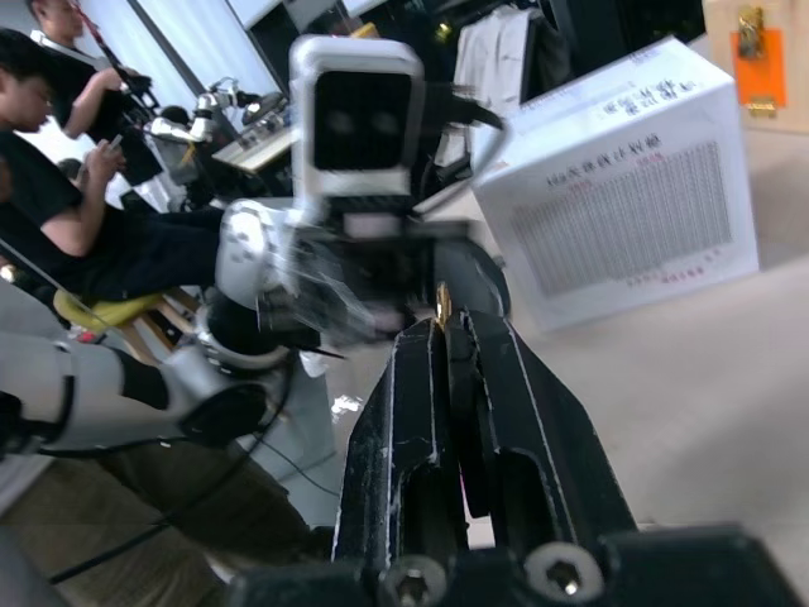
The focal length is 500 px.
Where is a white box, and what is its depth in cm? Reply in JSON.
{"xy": [613, 196], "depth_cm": 32.7}
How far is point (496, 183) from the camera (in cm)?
34.6
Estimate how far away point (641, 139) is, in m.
0.306
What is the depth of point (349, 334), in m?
0.194
